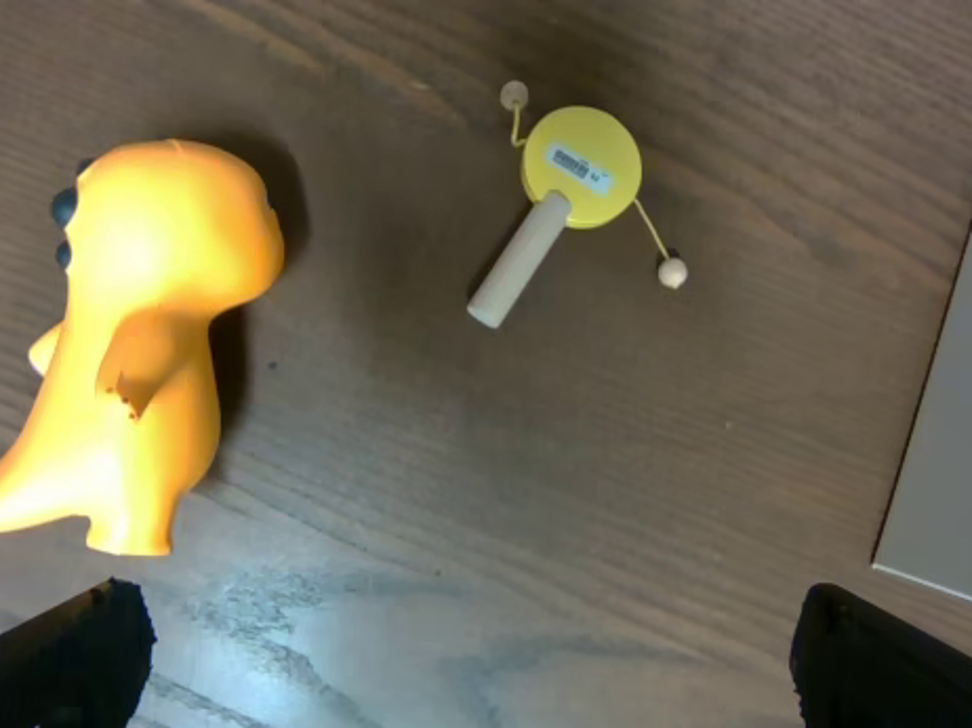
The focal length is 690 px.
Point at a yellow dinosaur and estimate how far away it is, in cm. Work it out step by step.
Position in the image: (173, 249)
Endpoints: (47, 520), (215, 151)
Apparent size = sqrt((215 - 47)^2 + (520 - 151)^2) = 405 px
Real size ≈ 13.0 cm
Depth = focal length * real size / apparent size = 690 * 13.0 / 405 = 22.1 cm
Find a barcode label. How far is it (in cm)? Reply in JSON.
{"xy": [562, 156], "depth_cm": 27.7}
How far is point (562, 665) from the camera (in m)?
0.283
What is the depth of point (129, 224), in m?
0.211
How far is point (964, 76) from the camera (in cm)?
30.9
